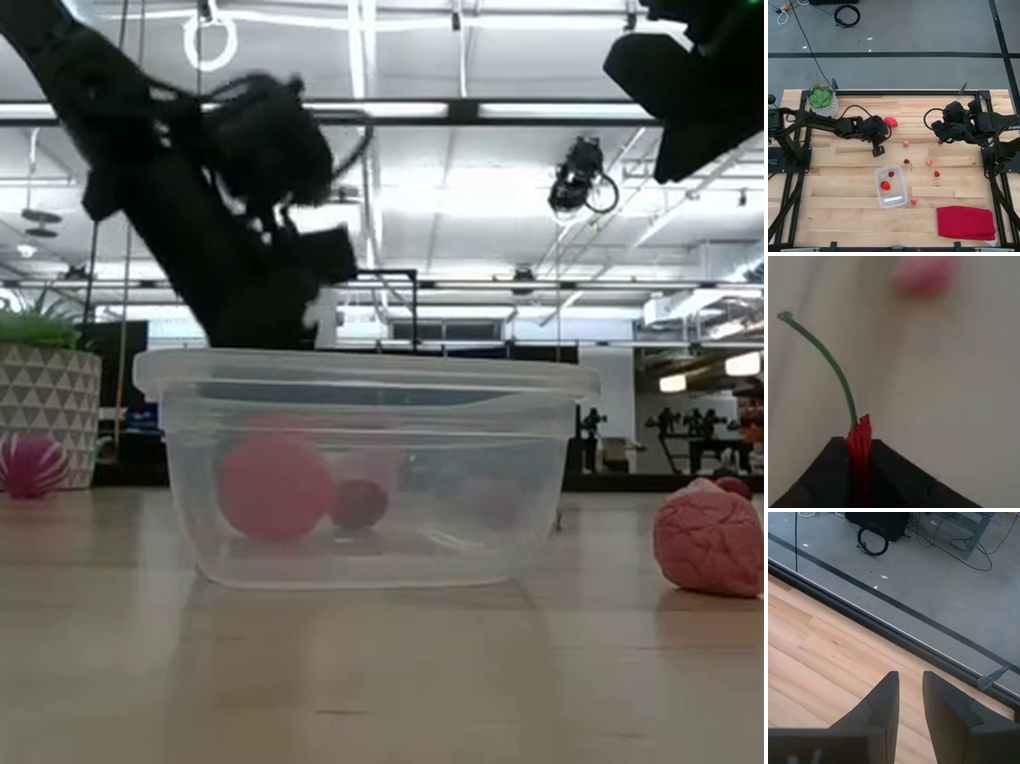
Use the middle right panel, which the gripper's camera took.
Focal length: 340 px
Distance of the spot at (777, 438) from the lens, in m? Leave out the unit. 0.141
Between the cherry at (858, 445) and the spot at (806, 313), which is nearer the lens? cherry at (858, 445)
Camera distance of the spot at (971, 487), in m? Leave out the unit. 0.149
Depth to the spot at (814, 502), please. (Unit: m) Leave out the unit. 0.063
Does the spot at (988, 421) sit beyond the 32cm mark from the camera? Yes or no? No
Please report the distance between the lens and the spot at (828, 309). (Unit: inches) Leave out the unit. 6.5
